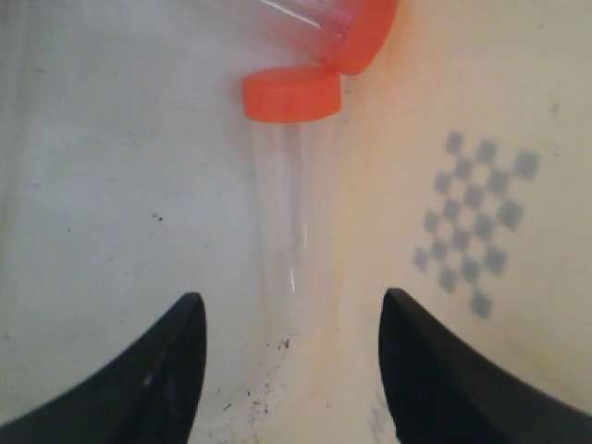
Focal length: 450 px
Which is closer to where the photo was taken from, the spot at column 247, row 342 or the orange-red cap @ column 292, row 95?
The orange-red cap @ column 292, row 95
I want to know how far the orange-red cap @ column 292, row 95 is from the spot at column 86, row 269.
4.2in
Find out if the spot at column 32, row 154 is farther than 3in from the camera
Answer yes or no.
Yes
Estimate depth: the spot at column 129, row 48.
6.5in
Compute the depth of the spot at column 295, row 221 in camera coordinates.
8.0in
